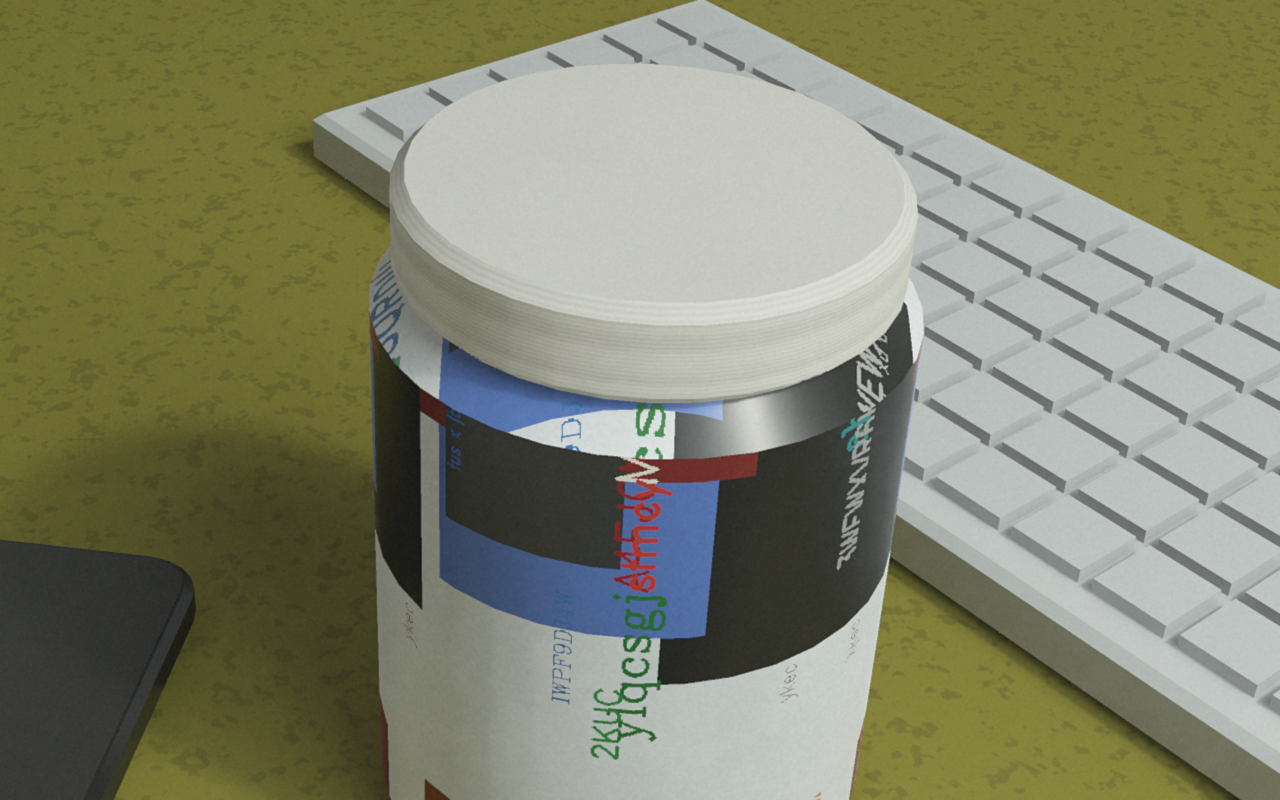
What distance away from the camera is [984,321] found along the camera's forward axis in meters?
0.43

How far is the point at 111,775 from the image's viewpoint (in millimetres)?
326

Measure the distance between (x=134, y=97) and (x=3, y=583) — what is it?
0.21m

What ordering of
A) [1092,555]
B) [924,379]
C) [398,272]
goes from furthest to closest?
[924,379], [1092,555], [398,272]

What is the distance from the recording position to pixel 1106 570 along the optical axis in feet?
1.22

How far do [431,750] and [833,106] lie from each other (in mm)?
259

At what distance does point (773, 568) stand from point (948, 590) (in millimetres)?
115

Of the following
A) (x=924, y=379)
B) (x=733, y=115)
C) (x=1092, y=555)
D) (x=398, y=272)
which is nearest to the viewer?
(x=398, y=272)

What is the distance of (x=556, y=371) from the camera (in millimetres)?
257

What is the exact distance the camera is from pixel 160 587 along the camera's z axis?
1.188 feet

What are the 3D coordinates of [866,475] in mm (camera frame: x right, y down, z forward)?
(31, 10, 277)

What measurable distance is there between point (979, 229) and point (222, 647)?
0.20m

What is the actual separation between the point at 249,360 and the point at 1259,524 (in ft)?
0.69

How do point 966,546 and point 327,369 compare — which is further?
point 327,369

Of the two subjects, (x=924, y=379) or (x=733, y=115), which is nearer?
(x=733, y=115)

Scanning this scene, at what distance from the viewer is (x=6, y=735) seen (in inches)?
12.99

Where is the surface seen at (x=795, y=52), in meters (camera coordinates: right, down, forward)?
(0.042, -0.093, 0.549)

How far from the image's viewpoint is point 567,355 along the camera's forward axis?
0.836 ft

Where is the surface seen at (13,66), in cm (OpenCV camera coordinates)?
(-16.8, -9.0, 54.9)

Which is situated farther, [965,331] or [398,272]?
[965,331]

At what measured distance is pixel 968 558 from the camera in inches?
14.72

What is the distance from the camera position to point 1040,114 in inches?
21.93

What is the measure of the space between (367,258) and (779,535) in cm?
22.7
